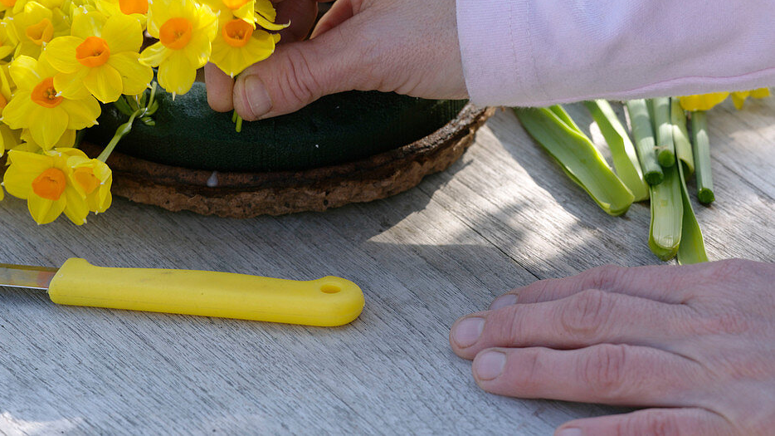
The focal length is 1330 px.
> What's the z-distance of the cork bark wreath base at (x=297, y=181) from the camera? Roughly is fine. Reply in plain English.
The cork bark wreath base at (x=297, y=181) is at a depth of 554mm.
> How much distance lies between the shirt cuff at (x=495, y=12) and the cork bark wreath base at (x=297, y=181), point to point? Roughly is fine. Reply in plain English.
The estimated distance from the cork bark wreath base at (x=297, y=181) to the shirt cuff at (x=495, y=12) is 113mm.
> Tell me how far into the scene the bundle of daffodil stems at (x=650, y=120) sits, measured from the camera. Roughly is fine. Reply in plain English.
The bundle of daffodil stems at (x=650, y=120) appears at a camera distance of 611mm.
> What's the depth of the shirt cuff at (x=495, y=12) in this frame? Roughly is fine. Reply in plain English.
The shirt cuff at (x=495, y=12) sits 506mm from the camera.
